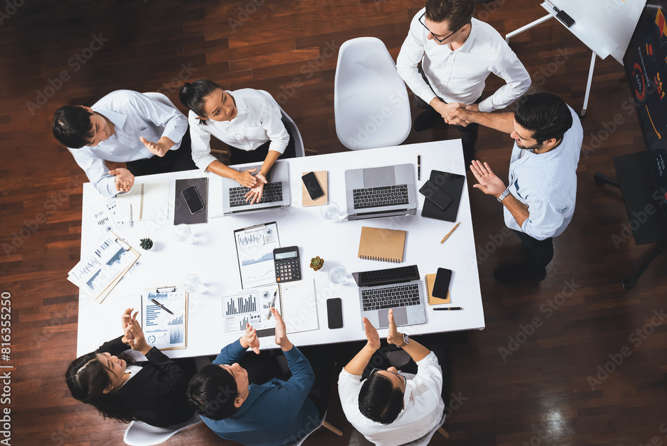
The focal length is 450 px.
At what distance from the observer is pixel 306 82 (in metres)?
3.91

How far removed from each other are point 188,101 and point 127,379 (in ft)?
5.23

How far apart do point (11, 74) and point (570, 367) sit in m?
5.36

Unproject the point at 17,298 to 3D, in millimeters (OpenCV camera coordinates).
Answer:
(-2595, 617, 3708)

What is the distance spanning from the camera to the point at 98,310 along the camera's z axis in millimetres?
2737

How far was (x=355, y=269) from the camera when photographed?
260 cm

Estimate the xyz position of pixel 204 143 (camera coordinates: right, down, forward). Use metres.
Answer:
(-0.81, -0.50, 2.83)

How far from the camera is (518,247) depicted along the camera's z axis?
3.33 metres

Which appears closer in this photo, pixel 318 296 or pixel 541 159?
pixel 541 159

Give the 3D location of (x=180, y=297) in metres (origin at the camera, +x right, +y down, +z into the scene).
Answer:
(-0.91, 0.44, 2.68)

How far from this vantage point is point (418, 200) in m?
2.63

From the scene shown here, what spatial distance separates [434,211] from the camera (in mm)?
2593

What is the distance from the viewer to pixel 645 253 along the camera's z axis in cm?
322

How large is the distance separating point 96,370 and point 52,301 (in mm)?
1651

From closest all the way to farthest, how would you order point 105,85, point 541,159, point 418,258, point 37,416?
1. point 541,159
2. point 418,258
3. point 37,416
4. point 105,85

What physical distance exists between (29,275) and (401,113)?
328 centimetres

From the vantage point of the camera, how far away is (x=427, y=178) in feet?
8.72

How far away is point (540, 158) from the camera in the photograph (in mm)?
2158

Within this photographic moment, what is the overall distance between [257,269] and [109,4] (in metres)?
3.29

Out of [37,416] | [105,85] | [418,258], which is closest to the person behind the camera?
[418,258]

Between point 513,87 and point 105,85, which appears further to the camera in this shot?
point 105,85

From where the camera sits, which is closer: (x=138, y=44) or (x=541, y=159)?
(x=541, y=159)

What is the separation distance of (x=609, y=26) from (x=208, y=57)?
3.13 m
